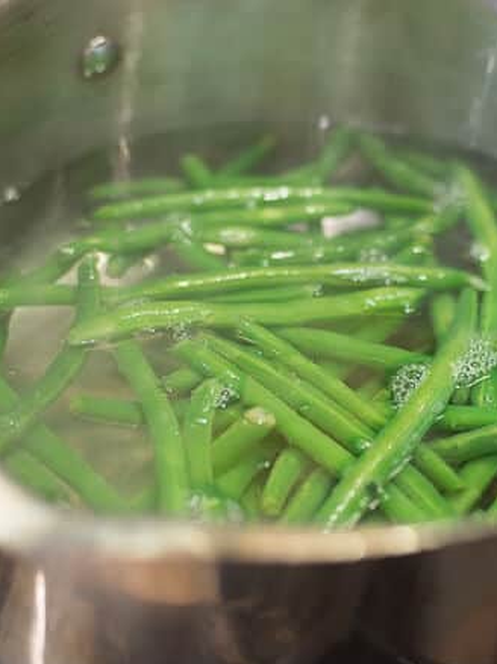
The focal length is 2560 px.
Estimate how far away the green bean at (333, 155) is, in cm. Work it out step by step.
Endpoints: (347, 127), (310, 179)
True span ≈ 2.5 cm
Span in the image = √((347 - 310)² + (179 - 127)²) = 64 px
Depth = focal length · true span / span in the image = 2560 · 2.5 / 64 = 100.0 cm
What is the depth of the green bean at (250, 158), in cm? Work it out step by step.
Endpoints: (220, 176), (274, 136)
True span ≈ 2.7 cm
Span in the image = √((274 - 220)² + (176 - 136)²) = 67 px
Depth = focal length · true span / span in the image = 2560 · 2.7 / 67 = 103.2 cm
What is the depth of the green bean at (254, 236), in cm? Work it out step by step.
Endpoints: (193, 236), (313, 237)
True span ≈ 4.5 cm
Span in the image = √((313 - 193)² + (237 - 236)²) = 120 px
Depth = focal length · true span / span in the image = 2560 · 4.5 / 120 = 96.0 cm
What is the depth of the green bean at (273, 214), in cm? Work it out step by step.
Endpoints: (191, 220), (355, 211)
True span ≈ 6.3 cm
Span in the image = √((355 - 191)² + (220 - 211)²) = 164 px
Depth = focal length · true span / span in the image = 2560 · 6.3 / 164 = 98.3 cm
